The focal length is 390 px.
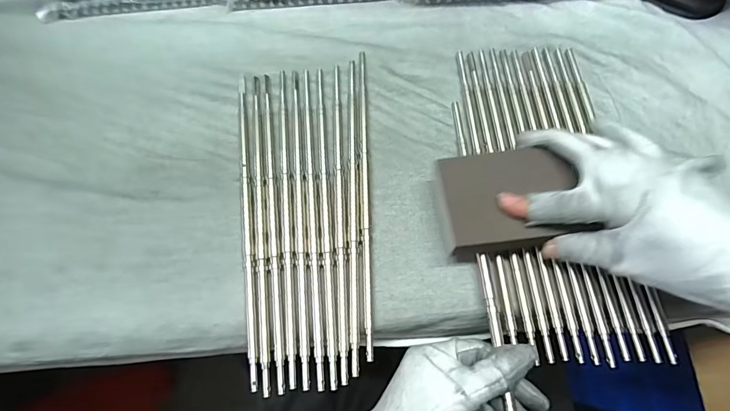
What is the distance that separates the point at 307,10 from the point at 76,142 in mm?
245

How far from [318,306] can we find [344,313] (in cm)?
1.9

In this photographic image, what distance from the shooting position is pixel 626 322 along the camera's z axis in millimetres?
270

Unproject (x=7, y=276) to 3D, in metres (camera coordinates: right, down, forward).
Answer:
(-0.270, 0.053, 0.294)

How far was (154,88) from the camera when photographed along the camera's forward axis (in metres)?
0.36

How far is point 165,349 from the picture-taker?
0.927 ft

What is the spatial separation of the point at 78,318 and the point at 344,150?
23.5 centimetres

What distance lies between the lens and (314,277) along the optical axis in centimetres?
28.8

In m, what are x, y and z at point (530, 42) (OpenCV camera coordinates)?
(0.153, -0.150, 0.360)

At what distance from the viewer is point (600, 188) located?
23.8 cm

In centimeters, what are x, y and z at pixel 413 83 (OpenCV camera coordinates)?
(4.4, -11.0, 35.4)

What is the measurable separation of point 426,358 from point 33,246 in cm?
30.7

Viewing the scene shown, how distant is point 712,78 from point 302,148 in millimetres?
359

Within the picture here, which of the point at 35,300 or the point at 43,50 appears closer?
the point at 35,300

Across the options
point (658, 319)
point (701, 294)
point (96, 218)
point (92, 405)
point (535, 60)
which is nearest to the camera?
point (701, 294)

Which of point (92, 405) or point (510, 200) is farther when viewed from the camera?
point (92, 405)

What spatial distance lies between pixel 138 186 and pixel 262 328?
16.2cm

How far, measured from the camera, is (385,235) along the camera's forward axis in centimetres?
30.4

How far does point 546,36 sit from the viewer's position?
0.36 m

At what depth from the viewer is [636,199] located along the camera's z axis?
22.1cm

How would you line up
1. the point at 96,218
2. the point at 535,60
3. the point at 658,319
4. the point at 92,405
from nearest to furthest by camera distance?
the point at 658,319 < the point at 96,218 < the point at 535,60 < the point at 92,405

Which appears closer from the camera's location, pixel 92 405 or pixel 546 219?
pixel 546 219

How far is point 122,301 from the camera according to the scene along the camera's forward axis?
0.29 m
